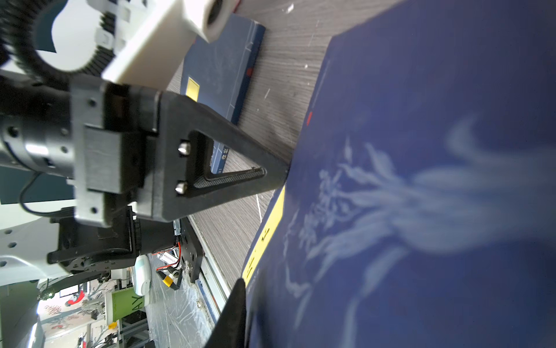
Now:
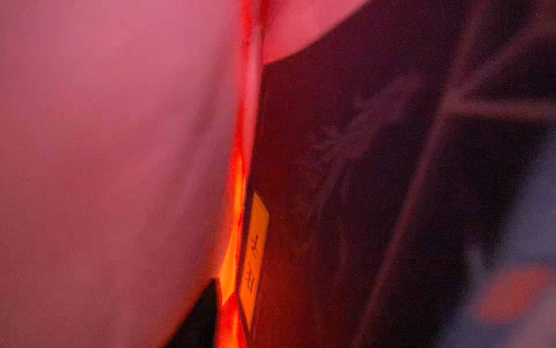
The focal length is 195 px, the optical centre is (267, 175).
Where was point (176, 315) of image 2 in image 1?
moved
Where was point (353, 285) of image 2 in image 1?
moved
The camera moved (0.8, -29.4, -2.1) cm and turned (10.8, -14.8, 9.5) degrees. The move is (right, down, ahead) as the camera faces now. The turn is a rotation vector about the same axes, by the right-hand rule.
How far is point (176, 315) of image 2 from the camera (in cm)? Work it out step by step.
In image 1: it moved, so can't triangulate
Depth ≈ 6.8 cm
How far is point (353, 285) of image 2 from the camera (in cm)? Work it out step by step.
In image 1: it moved, so can't triangulate
Depth ≈ 5.5 cm
